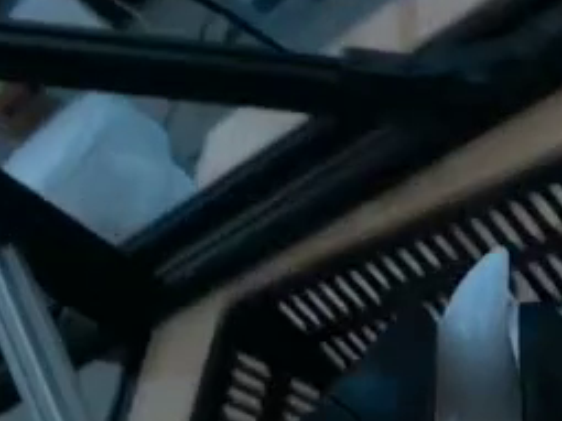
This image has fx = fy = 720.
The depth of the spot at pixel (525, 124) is 30 centimeters.
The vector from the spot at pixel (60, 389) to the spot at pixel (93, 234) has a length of 8 centimeters.
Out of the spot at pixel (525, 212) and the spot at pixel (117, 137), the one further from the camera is the spot at pixel (117, 137).
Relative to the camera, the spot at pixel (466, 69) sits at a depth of 31 centimeters.
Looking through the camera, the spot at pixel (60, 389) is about 37 centimeters away.
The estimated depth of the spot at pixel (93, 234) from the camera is 41 centimeters.
